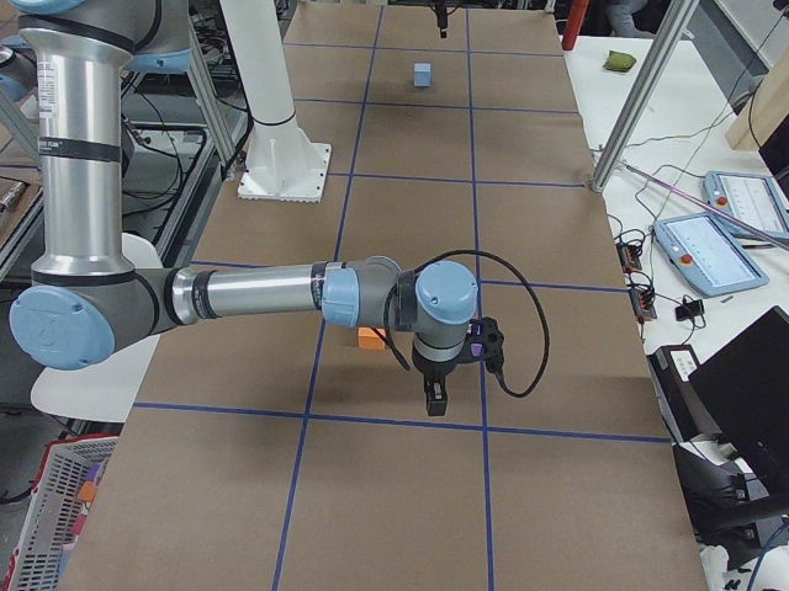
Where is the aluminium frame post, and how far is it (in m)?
(673, 22), 1.018 m
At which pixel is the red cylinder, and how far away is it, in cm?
(575, 20), 202.5 cm
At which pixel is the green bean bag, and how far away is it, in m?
(618, 60), 2.018 m
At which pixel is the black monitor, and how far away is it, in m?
(732, 484), 0.987 m
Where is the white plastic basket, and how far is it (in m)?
(54, 506), 1.566 m
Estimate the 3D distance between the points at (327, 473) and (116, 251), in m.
0.603
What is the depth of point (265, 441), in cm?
99.0
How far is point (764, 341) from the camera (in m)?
0.805
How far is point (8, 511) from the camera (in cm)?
156.3
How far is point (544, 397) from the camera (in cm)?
104.9
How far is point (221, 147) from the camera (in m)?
1.381
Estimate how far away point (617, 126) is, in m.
1.260
